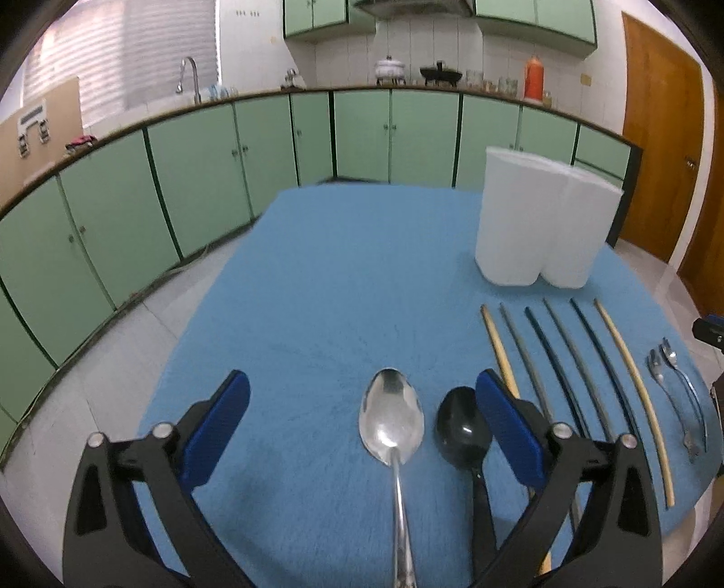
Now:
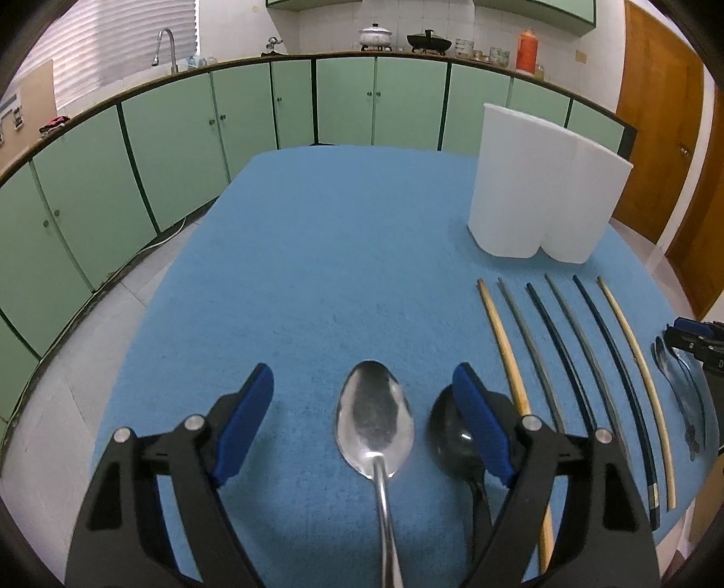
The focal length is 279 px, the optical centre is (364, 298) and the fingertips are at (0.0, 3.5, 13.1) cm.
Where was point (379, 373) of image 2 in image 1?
[396, 379]
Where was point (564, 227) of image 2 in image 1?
[561, 256]
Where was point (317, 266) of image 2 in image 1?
[341, 293]
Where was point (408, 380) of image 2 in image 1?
[419, 386]
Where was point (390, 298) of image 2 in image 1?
[403, 320]
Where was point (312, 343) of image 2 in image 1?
[339, 356]
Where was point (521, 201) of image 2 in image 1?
[519, 235]
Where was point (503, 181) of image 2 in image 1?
[503, 218]
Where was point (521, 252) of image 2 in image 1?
[523, 279]
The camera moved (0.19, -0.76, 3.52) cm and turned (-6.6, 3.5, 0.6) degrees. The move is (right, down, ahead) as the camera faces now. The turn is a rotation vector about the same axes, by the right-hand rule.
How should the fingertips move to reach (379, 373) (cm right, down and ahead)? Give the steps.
In image 1: (396, 379)
Lens distortion: small
Without the rotation = (396, 379) rotated by (6.6, -3.5, -0.6) degrees = (379, 345)
Shift in y = 345 - 373 = -28 px
Pixels from centre = 345 - 298 = 47 px
Depth = (focal length * move down - pixels from centre * move ahead) / shift = (279 * (-0.76) - 47 * 3.52) / (-28) = (-212.04 - 165.44) / (-28) = -377.48 / (-28) = 13.5 cm
Right of the camera = (x - centre x) * depth / focal length = (379 - 364) * 13.5 / 279 = 0.7 cm
Down from the camera = (y - centre y) * depth / focal length = (373 - 298) * 13.5 / 279 = 3.6 cm
Offset = (right, down, depth) - fingertips = (0.7, 3.6, 13.5) - (0.0, 3.5, 13.1) = (0.7, 0.1, 0.4) cm
Between the fingers? yes
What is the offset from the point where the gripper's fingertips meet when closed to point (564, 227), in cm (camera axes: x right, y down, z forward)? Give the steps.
In image 1: (561, 256)
Lens distortion: too large to triangulate
Depth ≈ 20.6 cm
Right of the camera ≈ 18.9 cm
Down from the camera ≈ -6.6 cm
Offset = (right, down, depth) - fingertips = (18.9, -6.6, 20.6) - (0.0, 3.5, 13.1) = (18.9, -10.1, 7.5) cm
Between the fingers? no
